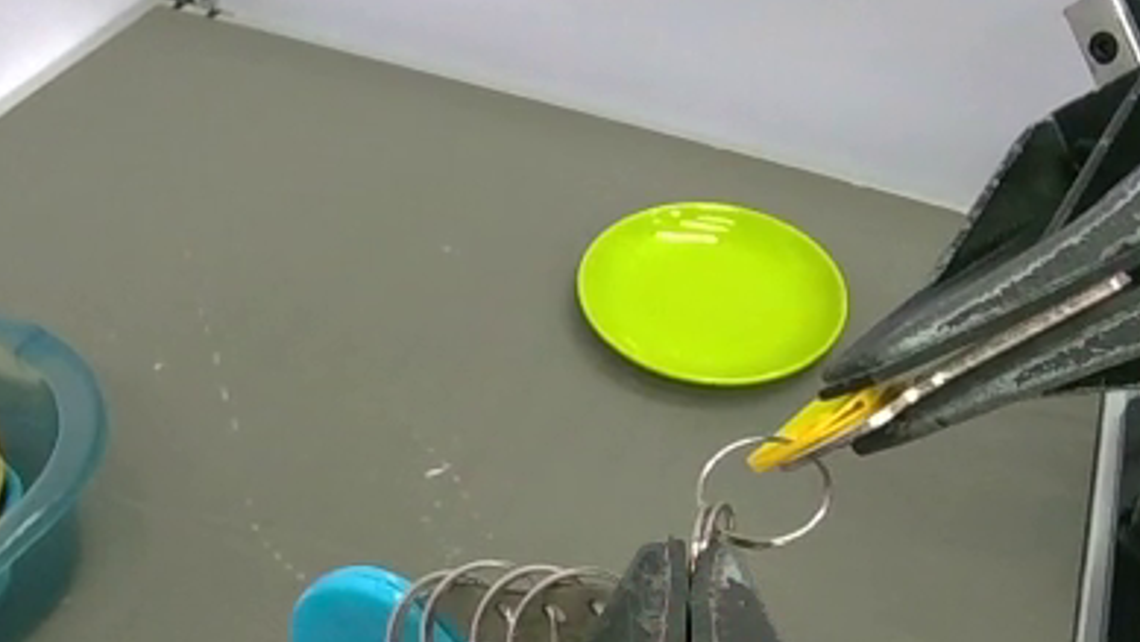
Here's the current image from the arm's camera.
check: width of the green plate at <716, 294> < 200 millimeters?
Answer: Yep.
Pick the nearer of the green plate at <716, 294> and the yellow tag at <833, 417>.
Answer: The yellow tag.
